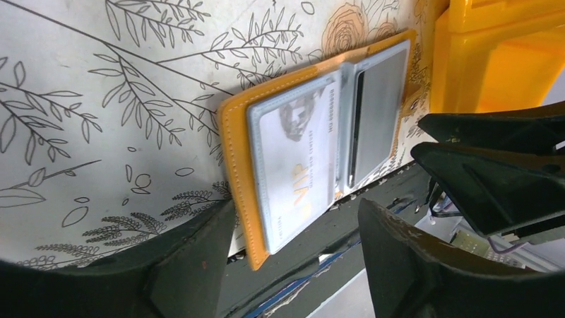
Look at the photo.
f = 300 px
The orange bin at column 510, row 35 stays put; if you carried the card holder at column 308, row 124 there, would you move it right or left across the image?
right
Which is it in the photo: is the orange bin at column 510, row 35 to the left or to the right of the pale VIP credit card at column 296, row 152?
right
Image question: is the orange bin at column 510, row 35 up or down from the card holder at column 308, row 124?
up
